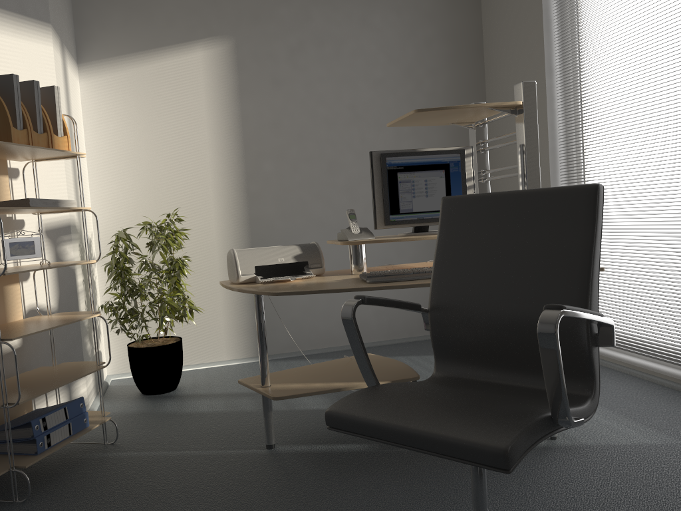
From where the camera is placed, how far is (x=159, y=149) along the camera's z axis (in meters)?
4.08

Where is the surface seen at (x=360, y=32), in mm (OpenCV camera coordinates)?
(152, -1669, 4411)

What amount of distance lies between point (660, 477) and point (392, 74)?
3.31 metres

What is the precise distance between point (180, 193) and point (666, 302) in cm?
311

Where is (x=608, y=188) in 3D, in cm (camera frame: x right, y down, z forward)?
(160, -40, 352)

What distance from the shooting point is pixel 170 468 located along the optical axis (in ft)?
8.14

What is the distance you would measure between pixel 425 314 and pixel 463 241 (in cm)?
26

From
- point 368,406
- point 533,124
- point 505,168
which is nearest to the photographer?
point 368,406

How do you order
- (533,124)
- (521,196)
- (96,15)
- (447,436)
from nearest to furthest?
(447,436) → (521,196) → (533,124) → (96,15)

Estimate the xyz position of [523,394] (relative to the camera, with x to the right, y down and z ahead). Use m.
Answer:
(0.49, 0.37, 1.58)

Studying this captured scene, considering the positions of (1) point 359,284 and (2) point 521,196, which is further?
(1) point 359,284

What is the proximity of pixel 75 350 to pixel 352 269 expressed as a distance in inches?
64.1

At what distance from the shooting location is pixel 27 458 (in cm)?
234

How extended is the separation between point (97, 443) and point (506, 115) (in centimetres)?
254

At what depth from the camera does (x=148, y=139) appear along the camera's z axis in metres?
4.06

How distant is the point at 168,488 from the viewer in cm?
229

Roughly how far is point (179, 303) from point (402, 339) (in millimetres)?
1750

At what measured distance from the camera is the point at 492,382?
1.69m

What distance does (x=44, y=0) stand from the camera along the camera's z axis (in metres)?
3.12

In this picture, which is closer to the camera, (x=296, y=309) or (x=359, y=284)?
(x=359, y=284)

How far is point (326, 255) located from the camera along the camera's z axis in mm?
4421

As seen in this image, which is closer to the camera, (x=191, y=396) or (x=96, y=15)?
(x=191, y=396)

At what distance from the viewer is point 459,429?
4.08 ft
